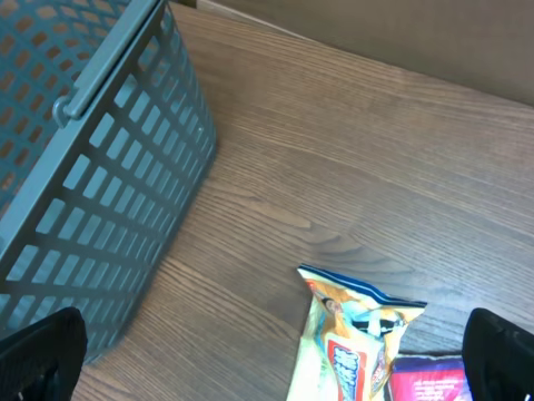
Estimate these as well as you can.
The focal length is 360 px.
fingertips to the basket @ (62, 129): Left 13 centimeters, then up 1 centimeter, then forward 15 centimeters.
